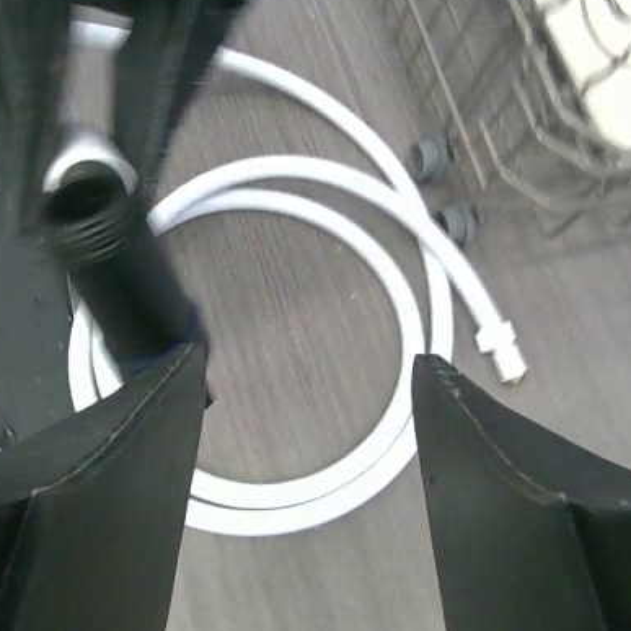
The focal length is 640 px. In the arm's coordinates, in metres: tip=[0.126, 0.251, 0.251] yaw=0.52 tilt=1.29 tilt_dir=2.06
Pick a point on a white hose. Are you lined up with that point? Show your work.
White hose: at (225, 507)
Where the gripper would land, going straight down: (259, 481)
Gap right in the picture ≈ -0.019 m
Gap up in the picture ≈ -0.015 m
Picture right, in the arm's axes = (cos(yaw), sin(yaw)) = (cos(0.52), sin(0.52)) = (0.868, 0.497)
Picture up, in the arm's axes = (-sin(yaw), cos(yaw)) = (-0.497, 0.868)
Move = gap right * picture right + gap up * picture up = -0.019 * (0.868, 0.497) + (-0.015) * (-0.497, 0.868) = (-0.009, -0.022) m
Goal = tip + move = (0.126, 0.251) + (-0.009, -0.022) = (0.117, 0.229) m
Length of the move = sqrt((-0.009)^2 + (-0.022)^2) = 0.024 m
Lined up (within 0.02 m)? 0.024 >= 0.02, so no
